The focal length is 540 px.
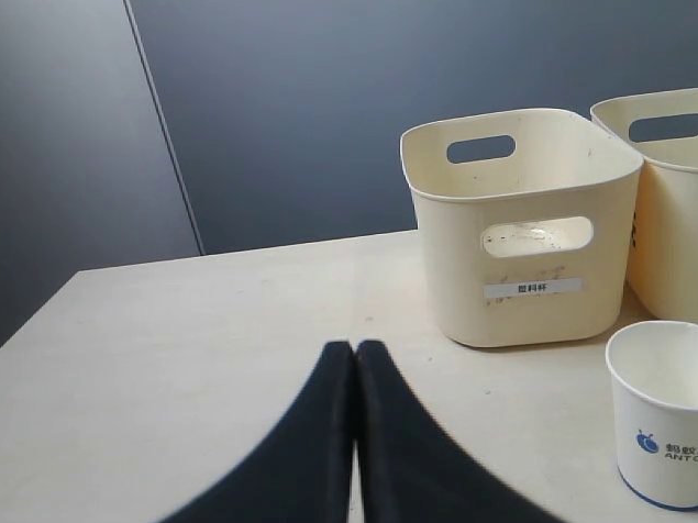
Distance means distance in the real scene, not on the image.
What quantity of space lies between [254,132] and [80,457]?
0.69 meters

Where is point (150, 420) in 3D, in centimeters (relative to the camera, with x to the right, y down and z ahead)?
(-17.0, 13.5, 47.1)

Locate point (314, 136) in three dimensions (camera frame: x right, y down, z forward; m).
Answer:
(-0.064, -0.234, 1.006)

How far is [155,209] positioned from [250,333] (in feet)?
1.98

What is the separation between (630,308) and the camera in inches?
20.56

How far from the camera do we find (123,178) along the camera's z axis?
3.417 ft

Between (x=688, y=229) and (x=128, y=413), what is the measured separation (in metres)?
0.49

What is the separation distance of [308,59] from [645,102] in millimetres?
559

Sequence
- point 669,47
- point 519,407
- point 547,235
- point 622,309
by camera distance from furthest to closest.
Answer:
point 669,47 → point 547,235 → point 622,309 → point 519,407

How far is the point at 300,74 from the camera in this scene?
96.1 cm

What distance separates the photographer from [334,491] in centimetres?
6.8

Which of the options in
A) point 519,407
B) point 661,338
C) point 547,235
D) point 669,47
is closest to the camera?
point 661,338

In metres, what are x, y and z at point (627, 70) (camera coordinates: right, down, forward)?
(0.479, -0.329, 0.930)

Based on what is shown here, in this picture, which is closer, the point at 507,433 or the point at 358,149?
the point at 507,433

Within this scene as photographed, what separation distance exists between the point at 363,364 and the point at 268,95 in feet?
3.10

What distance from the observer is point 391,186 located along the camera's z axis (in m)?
1.04

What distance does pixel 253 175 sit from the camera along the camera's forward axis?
1037 mm

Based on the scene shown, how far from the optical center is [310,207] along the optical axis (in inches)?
41.71

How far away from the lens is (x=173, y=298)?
668 millimetres

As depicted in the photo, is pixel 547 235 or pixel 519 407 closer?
pixel 519 407

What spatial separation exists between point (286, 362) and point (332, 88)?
0.61 metres

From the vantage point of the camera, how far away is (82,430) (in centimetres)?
47.1

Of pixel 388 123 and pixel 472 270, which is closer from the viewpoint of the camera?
pixel 472 270
